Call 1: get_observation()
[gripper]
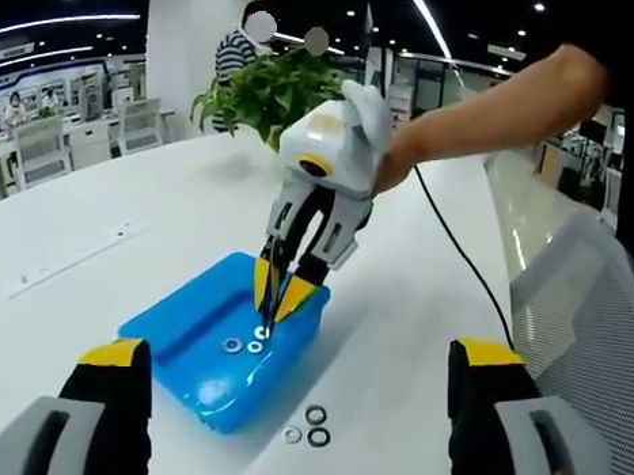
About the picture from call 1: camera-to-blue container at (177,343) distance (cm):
24.5
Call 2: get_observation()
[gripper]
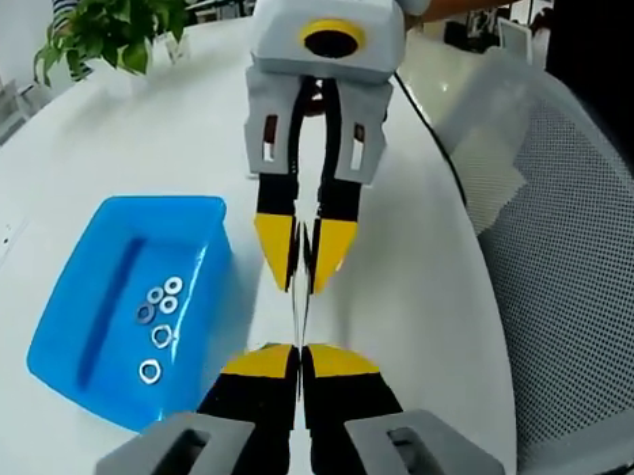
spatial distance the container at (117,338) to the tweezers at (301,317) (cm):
14.6
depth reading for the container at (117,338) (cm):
17.3
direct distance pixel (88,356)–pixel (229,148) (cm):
28.1
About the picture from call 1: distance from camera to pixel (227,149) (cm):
96.3
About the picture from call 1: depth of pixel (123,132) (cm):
205.8
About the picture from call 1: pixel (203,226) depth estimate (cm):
46.0
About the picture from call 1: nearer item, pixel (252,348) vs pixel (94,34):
pixel (252,348)
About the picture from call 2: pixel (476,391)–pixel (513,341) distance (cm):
8.0
